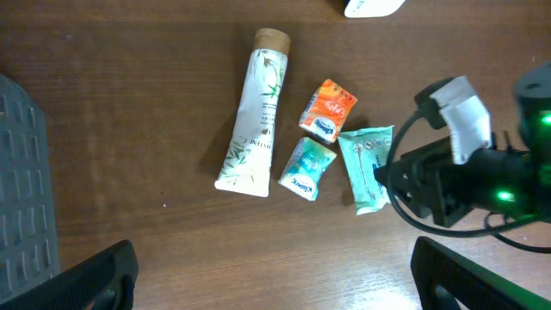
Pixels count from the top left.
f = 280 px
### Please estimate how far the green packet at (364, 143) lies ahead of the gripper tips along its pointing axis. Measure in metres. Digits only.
0.284

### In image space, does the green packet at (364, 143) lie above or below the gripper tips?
above

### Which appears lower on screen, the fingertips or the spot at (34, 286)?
the spot at (34, 286)

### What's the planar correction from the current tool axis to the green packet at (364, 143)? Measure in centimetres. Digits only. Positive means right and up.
12.2, -8.2

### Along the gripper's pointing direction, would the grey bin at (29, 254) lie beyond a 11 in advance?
no

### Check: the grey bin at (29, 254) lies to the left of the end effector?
yes

